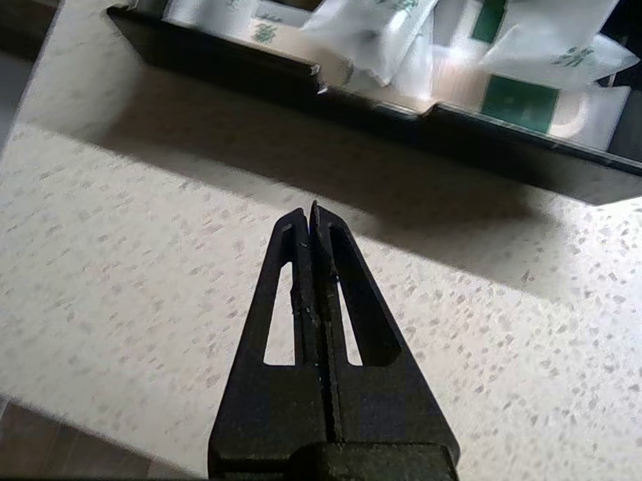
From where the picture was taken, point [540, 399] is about 21.8 cm away.
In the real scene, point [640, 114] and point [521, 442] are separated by 14.5 cm, point to point.
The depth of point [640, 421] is 22.0 cm.
